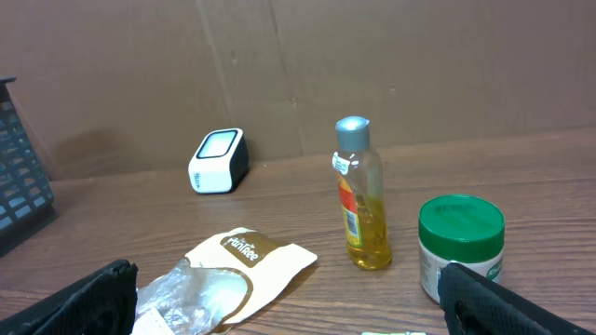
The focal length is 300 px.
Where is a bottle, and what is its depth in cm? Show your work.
Location: (357, 159)
Edges: (340, 196), (382, 189)
Size in pixels = √((382 - 340)² + (196 - 189)²) = 43 px
Actual size ≈ 4.3 cm
Distance from the camera = focal length · actual size / size in pixels = 300 · 4.3 / 43 = 30.0 cm
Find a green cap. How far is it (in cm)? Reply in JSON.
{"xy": [460, 219], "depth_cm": 25.3}
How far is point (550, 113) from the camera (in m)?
0.518
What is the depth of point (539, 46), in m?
0.480
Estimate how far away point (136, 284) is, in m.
0.089
